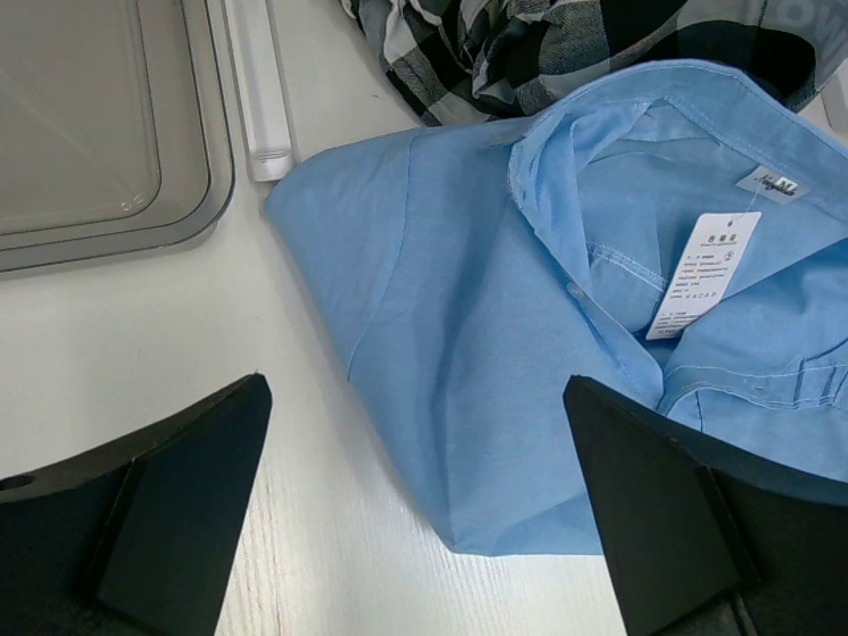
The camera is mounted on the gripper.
Operator: left or right: which way does the light blue shirt seen at x=484, y=264 go to reach the white paper tag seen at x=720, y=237?
Robot: right
Operator: gripper goes 53 mm forward, fingertips short of the light blue shirt seen at x=484, y=264?
Robot: Yes.
